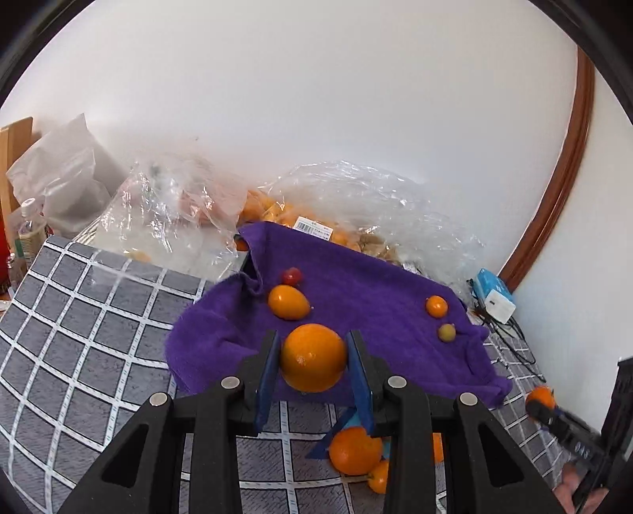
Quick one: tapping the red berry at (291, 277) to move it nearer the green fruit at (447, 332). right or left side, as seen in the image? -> left
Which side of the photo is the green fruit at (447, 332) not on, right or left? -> left
